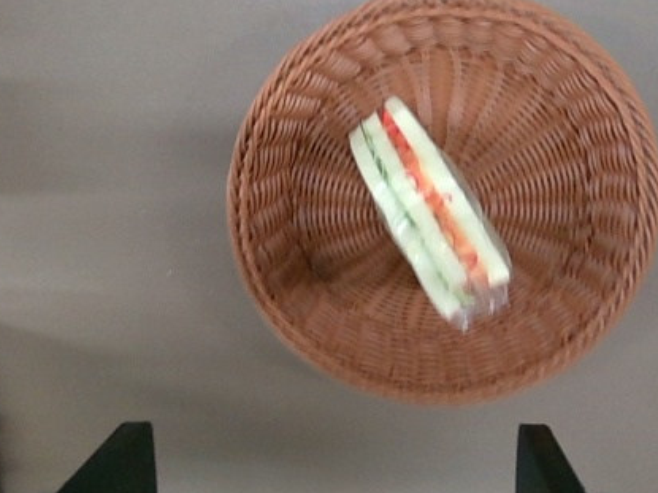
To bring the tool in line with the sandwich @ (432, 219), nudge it right.
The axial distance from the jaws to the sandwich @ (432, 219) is 8.5in.
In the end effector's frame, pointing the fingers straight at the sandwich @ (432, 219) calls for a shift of 1.6in to the right and 1.0in up.
